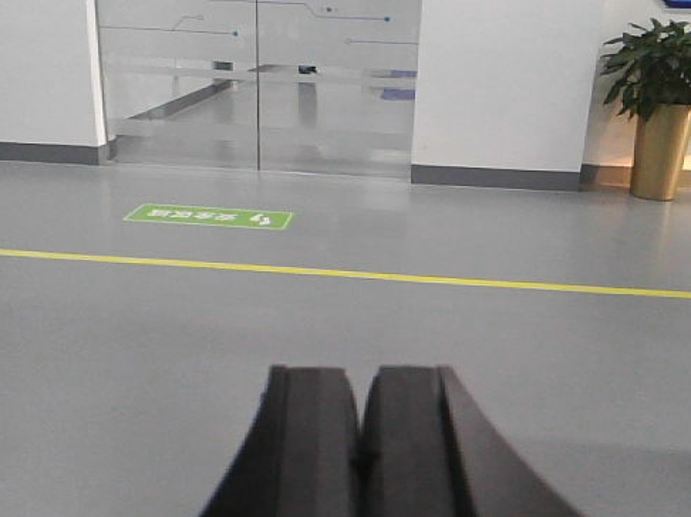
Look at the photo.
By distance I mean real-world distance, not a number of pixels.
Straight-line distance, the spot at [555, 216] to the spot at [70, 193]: 2.39 m.
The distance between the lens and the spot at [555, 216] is 3.38 m.
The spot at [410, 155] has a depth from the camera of 3.93 m.
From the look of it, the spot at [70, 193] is 3.57 m from the camera.
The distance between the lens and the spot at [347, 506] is 0.10 m.
